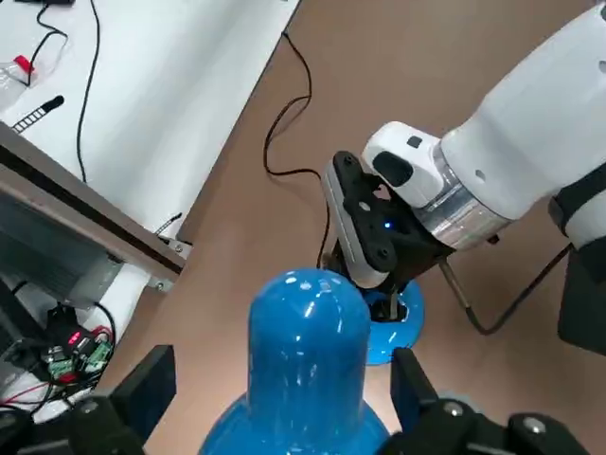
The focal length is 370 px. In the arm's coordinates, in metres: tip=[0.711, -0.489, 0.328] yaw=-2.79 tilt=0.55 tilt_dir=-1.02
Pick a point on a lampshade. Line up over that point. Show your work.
Lampshade: at (308, 346)
Going straight down, the gripper lands at: (285, 351)
Error right in the picture ≈ 0.012 m
Error up in the picture ≈ 0.000 m
Picture right, in the arm's axes = (cos(yaw), sin(yaw)) = (cos(-2.79), sin(-2.79)) = (-0.939, -0.344)
Picture up, in the arm's axes = (-sin(yaw), cos(yaw)) = (0.344, -0.939)
Move = error right × picture right + error up × picture up = 0.012 × (-0.939, -0.344) + 0.000 × (0.344, -0.939) = (-0.011, -0.004) m
Target = tip + move = (0.711, -0.489) + (-0.011, -0.004) = (0.700, -0.493) m
Length of the move = √((-0.011)² + (-0.004)²) = 0.012 m
Lined up before the move (within 0.02 m)? 0.012 < 0.02, so yes
